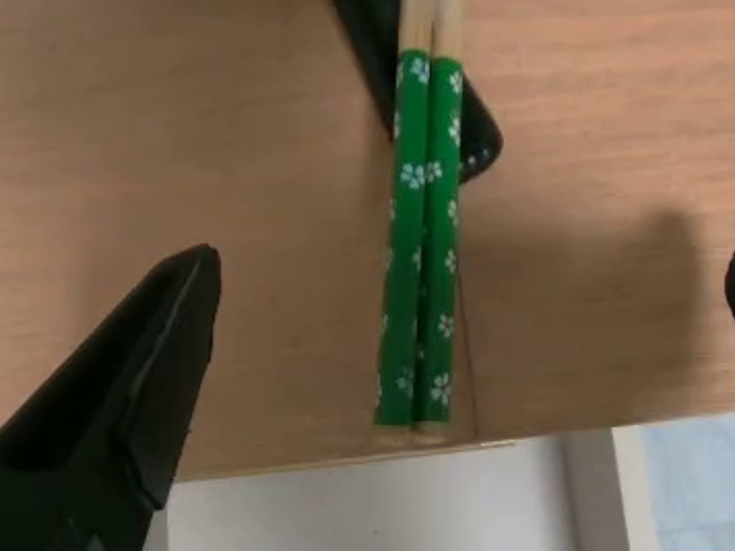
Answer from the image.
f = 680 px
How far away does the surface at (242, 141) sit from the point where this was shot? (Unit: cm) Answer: Around 15cm.
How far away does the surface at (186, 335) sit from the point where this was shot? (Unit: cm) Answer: Around 11cm.
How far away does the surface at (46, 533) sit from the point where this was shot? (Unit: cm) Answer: Around 7cm.
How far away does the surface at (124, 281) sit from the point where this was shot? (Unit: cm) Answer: Around 14cm.
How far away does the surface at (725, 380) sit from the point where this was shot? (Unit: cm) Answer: Around 13cm.
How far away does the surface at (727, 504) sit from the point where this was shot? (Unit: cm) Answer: Around 81cm.
